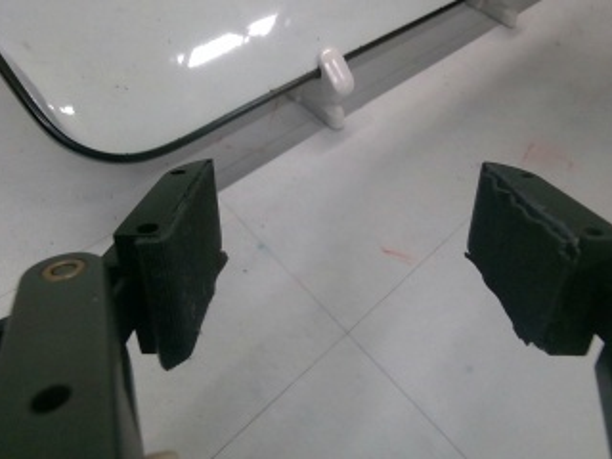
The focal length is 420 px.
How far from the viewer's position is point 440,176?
20.3 cm

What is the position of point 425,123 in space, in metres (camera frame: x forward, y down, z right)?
(0.223, -0.058, 0.065)

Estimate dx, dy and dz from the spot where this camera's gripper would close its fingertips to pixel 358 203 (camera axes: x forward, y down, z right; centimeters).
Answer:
(8.2, -0.7, 1.5)

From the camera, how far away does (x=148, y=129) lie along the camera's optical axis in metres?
0.15

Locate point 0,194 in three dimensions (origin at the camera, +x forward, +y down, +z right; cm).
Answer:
(17.7, -1.5, -12.7)

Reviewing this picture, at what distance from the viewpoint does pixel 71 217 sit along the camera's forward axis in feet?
0.57

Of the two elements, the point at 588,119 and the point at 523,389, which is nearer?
the point at 523,389

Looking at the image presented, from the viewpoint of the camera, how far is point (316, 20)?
0.616 feet

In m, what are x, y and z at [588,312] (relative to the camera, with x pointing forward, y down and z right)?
(0.079, 0.016, 0.056)

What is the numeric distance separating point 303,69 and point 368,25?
0.05 meters

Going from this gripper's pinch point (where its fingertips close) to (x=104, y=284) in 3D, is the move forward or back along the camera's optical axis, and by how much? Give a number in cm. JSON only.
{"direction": "back", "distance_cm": 3.7}

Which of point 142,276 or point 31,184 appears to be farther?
point 31,184

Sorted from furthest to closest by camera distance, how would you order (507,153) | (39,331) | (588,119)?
1. (588,119)
2. (507,153)
3. (39,331)

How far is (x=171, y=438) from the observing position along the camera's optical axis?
13.3 cm

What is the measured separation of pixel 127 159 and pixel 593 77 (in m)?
0.28

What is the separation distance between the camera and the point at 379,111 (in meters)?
0.22

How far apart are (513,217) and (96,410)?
86 millimetres

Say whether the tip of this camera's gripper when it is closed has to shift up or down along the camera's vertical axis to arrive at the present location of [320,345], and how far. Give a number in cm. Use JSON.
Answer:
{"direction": "down", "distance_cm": 4.7}

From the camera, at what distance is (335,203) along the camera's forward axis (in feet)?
0.62

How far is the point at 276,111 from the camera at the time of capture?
0.22 metres

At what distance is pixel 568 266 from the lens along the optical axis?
7.6 centimetres

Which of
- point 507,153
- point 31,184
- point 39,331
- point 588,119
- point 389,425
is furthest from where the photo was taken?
point 588,119

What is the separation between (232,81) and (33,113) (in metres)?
0.07

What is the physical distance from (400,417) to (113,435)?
11.8 centimetres

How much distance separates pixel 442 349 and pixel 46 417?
0.453ft

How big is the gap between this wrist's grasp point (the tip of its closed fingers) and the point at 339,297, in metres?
0.07

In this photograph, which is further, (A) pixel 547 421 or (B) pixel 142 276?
(A) pixel 547 421
